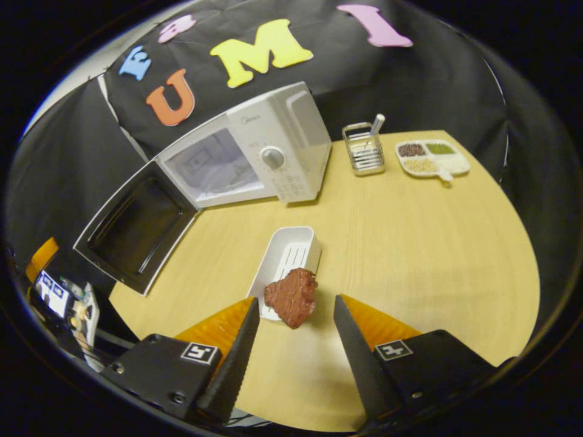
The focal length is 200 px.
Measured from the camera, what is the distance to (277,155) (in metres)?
0.294

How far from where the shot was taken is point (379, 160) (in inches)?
13.94

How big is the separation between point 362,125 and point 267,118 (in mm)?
235

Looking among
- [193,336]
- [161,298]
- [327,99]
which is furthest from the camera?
[327,99]

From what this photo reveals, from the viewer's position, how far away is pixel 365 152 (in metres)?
0.367

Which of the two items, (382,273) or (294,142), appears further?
(294,142)

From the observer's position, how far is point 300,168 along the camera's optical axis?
307 millimetres

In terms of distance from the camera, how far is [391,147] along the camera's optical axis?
0.419m

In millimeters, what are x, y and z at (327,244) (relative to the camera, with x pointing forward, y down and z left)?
(288, 44, -54)

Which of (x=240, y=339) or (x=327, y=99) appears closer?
(x=240, y=339)

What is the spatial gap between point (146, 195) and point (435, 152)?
2.300ft

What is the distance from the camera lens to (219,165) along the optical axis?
0.576 meters

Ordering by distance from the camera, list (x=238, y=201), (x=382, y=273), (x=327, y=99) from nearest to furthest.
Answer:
(x=382, y=273) < (x=238, y=201) < (x=327, y=99)

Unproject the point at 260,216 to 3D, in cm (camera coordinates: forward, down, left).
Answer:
(40.5, -0.5, 6.5)

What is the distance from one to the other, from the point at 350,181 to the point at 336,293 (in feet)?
0.863

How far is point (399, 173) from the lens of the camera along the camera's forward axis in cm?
34.0

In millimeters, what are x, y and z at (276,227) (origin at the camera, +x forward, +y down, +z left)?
(361, 19, 29)

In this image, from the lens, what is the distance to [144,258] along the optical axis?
37.1cm

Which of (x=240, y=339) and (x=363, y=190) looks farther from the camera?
(x=363, y=190)

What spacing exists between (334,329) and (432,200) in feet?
0.880

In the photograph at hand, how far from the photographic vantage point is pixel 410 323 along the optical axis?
0.151 m

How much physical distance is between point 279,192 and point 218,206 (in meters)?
0.242

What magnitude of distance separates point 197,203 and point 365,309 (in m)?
0.531
